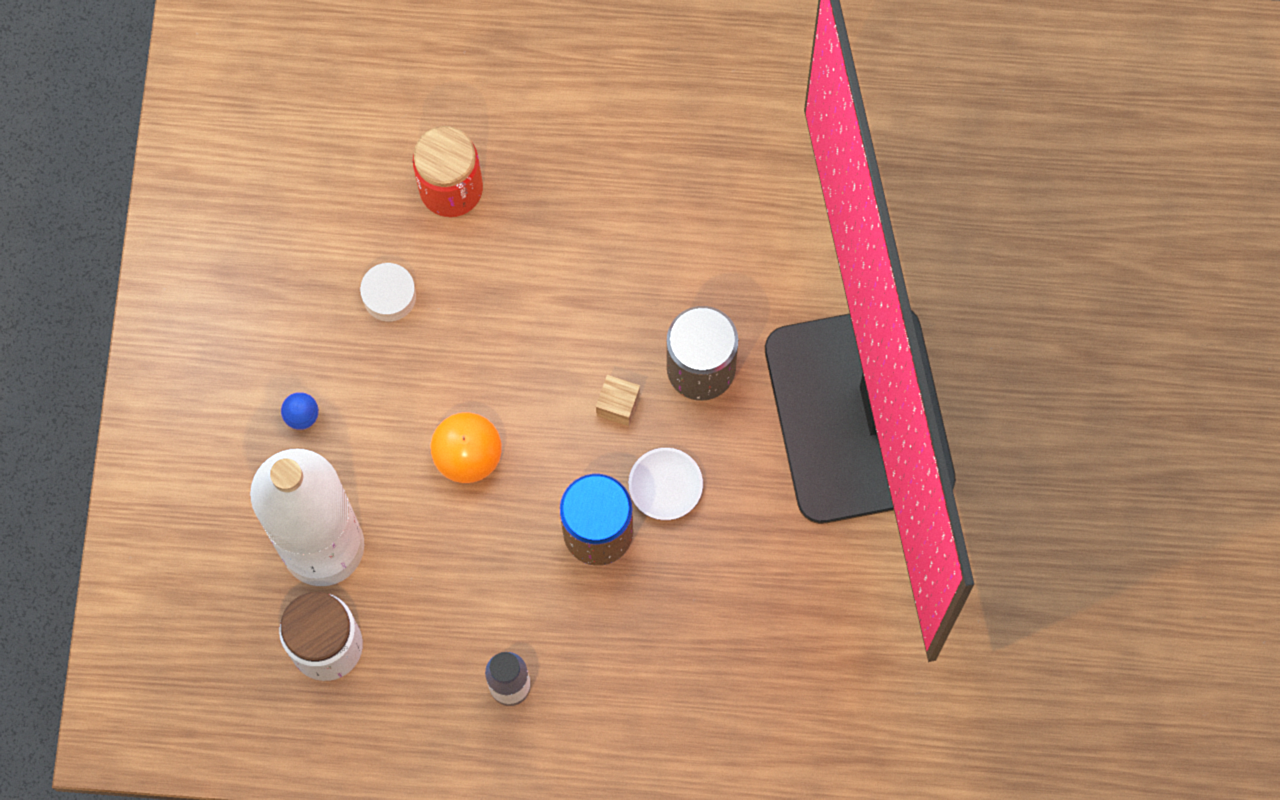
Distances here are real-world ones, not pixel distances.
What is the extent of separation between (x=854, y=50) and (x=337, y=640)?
875mm

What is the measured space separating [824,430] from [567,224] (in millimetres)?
361

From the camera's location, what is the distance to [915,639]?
3015 millimetres

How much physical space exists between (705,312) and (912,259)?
26.8 centimetres

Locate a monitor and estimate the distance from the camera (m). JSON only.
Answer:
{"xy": [893, 380], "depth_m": 2.723}

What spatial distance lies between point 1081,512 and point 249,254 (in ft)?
3.06

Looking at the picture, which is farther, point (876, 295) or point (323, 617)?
point (323, 617)

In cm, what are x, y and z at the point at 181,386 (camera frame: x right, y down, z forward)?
(-49.0, -1.4, 309.5)

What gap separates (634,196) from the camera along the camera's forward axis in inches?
123.96

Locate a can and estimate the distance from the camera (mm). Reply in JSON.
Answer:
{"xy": [701, 353], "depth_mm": 2986}

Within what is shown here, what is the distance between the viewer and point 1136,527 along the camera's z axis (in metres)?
3.05

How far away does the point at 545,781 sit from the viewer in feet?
9.77

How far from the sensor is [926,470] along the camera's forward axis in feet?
8.58

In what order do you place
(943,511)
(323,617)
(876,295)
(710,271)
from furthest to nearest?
(710,271) > (323,617) > (876,295) > (943,511)

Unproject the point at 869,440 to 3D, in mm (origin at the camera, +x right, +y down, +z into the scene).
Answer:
(243, 43, 3063)

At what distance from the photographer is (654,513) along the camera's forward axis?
9.974ft

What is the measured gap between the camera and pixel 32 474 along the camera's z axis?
3.99 metres

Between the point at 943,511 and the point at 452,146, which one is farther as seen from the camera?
the point at 452,146

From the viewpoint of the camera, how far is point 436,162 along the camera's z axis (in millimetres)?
3046
